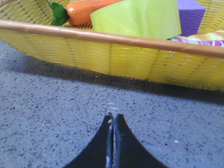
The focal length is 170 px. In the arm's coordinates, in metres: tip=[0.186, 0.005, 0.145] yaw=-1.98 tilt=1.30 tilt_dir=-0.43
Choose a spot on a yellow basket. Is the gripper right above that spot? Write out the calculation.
Yellow basket: at (105, 55)
Spot straight below the gripper: (111, 160)
Gap right in the picture: about -0.009 m
Gap up in the picture: about 0.088 m
Picture right, in the arm's axes = (cos(yaw), sin(yaw)) = (cos(-1.98), sin(-1.98)) = (-0.398, -0.917)
Picture up, in the arm's axes = (-sin(yaw), cos(yaw)) = (0.917, -0.398)
Move = gap right * picture right + gap up * picture up = -0.009 * (-0.398, -0.917) + 0.088 * (0.917, -0.398) = (0.084, -0.027) m
New position = tip + move = (0.186, 0.005) + (0.084, -0.027) = (0.270, -0.022) m
Distance to move = sqrt(0.084^2 + (-0.027)^2) = 0.088 m
Lined up (within 0.02 m)? 0.088 >= 0.02, so no
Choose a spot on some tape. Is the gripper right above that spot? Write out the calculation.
Tape: at (140, 17)
Spot straight below the gripper: (111, 160)
Gap right in the picture: about 0.027 m
Gap up in the picture: about 0.106 m
Picture right, in the arm's axes = (cos(yaw), sin(yaw)) = (cos(-1.98), sin(-1.98)) = (-0.398, -0.917)
Picture up, in the arm's axes = (-sin(yaw), cos(yaw)) = (0.917, -0.398)
Move = gap right * picture right + gap up * picture up = 0.027 * (-0.398, -0.917) + 0.106 * (0.917, -0.398) = (0.086, -0.067) m
New position = tip + move = (0.186, 0.005) + (0.086, -0.067) = (0.272, -0.062) m
Distance to move = sqrt(0.086^2 + (-0.067)^2) = 0.109 m
Lined up (within 0.02 m)? 0.109 >= 0.02, so no
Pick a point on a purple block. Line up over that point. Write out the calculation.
Purple block: at (190, 13)
Spot straight below the gripper: (111, 160)
Gap right in the picture: about 0.129 m
Gap up in the picture: about 0.214 m
Picture right, in the arm's axes = (cos(yaw), sin(yaw)) = (cos(-1.98), sin(-1.98)) = (-0.398, -0.917)
Picture up, in the arm's axes = (-sin(yaw), cos(yaw)) = (0.917, -0.398)
Move = gap right * picture right + gap up * picture up = 0.129 * (-0.398, -0.917) + 0.214 * (0.917, -0.398) = (0.145, -0.203) m
New position = tip + move = (0.186, 0.005) + (0.145, -0.203) = (0.331, -0.198) m
Distance to move = sqrt(0.145^2 + (-0.203)^2) = 0.249 m
Lined up before moving (within 0.02 m)? 0.249 >= 0.02, so no
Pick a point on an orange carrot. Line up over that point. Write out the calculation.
Orange carrot: at (88, 8)
Spot straight below the gripper: (111, 160)
Gap right in the picture: about -0.043 m
Gap up in the picture: about 0.258 m
Picture right, in the arm's axes = (cos(yaw), sin(yaw)) = (cos(-1.98), sin(-1.98)) = (-0.398, -0.917)
Picture up, in the arm's axes = (-sin(yaw), cos(yaw)) = (0.917, -0.398)
Move = gap right * picture right + gap up * picture up = -0.043 * (-0.398, -0.917) + 0.258 * (0.917, -0.398) = (0.254, -0.063) m
New position = tip + move = (0.186, 0.005) + (0.254, -0.063) = (0.440, -0.058) m
Distance to move = sqrt(0.254^2 + (-0.063)^2) = 0.262 m
Lined up before moving (within 0.02 m)? 0.262 >= 0.02, so no
